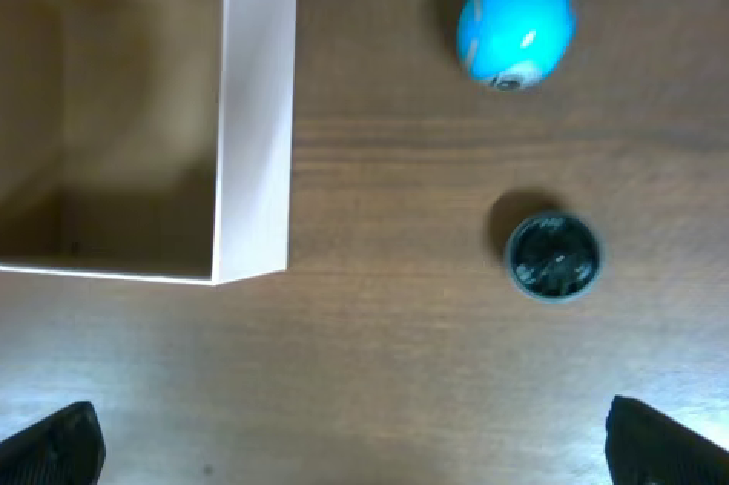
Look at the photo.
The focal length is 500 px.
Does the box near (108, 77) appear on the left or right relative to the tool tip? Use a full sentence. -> To center on the box near (108, 77), the arm must translate left.
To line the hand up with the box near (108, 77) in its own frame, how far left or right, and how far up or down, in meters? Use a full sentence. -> Aligning the claw with the box near (108, 77) in the gripper frame takes 0.175 meters left and 0.033 meters up.
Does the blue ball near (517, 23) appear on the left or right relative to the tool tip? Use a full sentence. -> To center on the blue ball near (517, 23), the arm must translate right.
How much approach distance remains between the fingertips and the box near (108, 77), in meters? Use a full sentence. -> Measured along the approach axis, the fingertips are short of the box near (108, 77) by 0.312 meters.
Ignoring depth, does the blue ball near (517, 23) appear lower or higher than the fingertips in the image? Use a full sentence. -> The blue ball near (517, 23) is higher in the image.
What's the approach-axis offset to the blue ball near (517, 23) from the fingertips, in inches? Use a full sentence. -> Projected onto the approach axis, the distance from the fingertips to the blue ball near (517, 23) comes to 7.9 inches.
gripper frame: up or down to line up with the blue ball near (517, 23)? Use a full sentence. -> For pointing at the blue ball near (517, 23), the required vertical shift in the gripper's frame is up.
